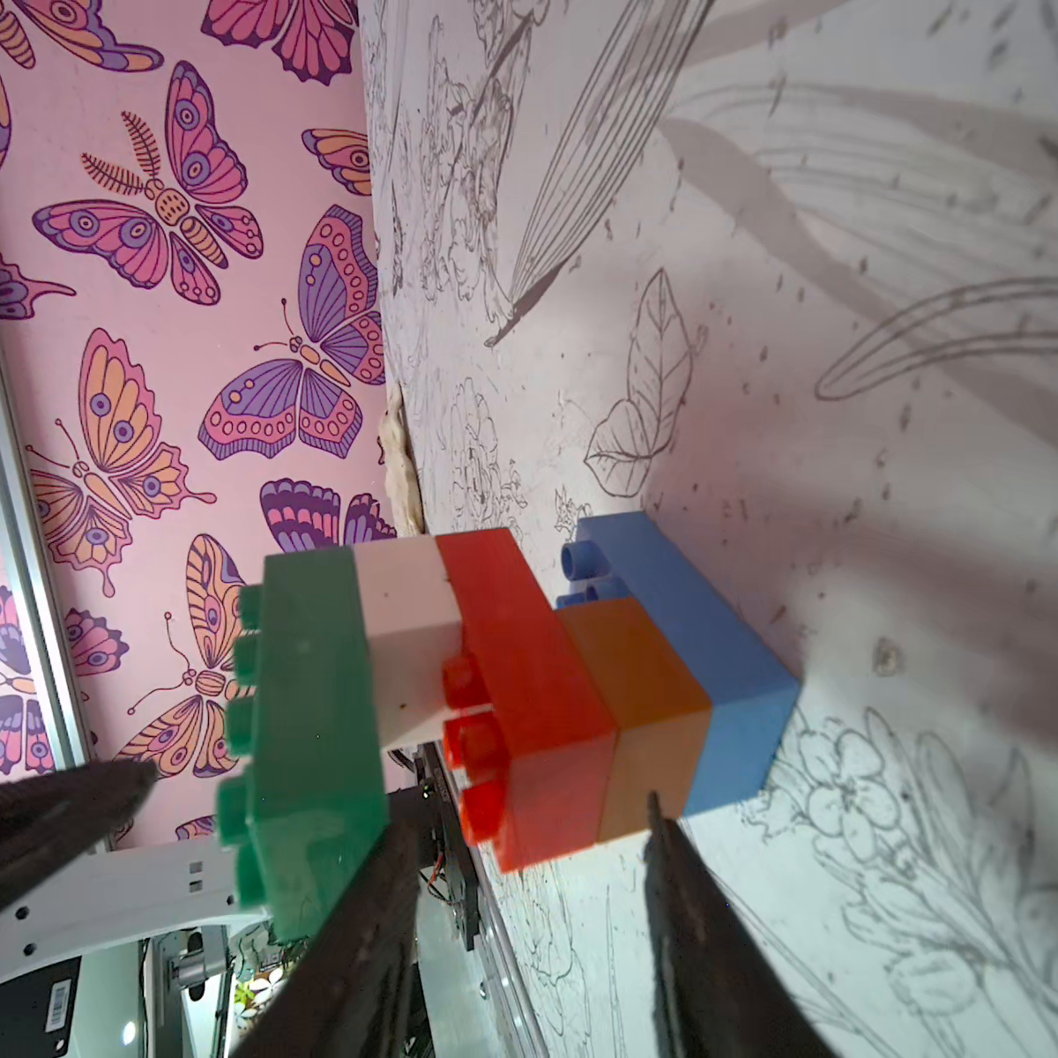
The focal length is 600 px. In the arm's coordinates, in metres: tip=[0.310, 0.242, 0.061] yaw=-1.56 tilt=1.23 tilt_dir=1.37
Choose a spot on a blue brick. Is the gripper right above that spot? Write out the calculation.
Blue brick: pixel (621, 545)
Where the gripper would land: (811, 774)
Gap right in the picture: about -0.053 m
Gap up in the picture: about 0.030 m
Picture right, in the arm's axes = (cos(yaw), sin(yaw)) = (cos(-1.56), sin(-1.56)) = (0.011, -1.000)
Picture up, in the arm's axes = (-sin(yaw), cos(yaw)) = (1.000, 0.011)
Move = gap right * picture right + gap up * picture up = -0.053 * (0.011, -1.000) + 0.030 * (1.000, 0.011) = (0.029, 0.053) m
Target = tip + move = (0.310, 0.242) + (0.029, 0.053) = (0.339, 0.295) m
Distance to move = sqrt(0.029^2 + 0.053^2) = 0.060 m
Lined up (within 0.02 m)? 0.060 >= 0.02, so no
